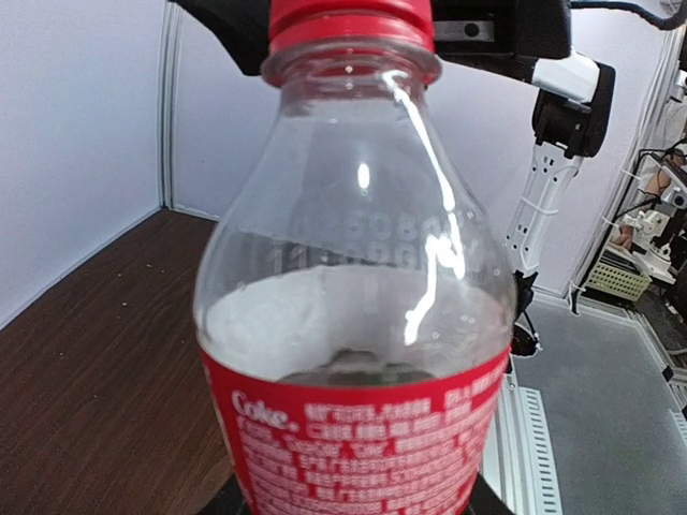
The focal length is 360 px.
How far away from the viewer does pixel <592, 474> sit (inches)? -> 14.5 in.
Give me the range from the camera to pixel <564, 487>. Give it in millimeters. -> 352 mm.
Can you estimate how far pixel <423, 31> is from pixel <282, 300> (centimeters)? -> 5.5 cm.
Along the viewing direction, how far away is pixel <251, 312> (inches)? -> 1.9 in.
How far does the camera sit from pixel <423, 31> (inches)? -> 2.3 in.
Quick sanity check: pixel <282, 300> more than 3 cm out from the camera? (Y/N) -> Y.
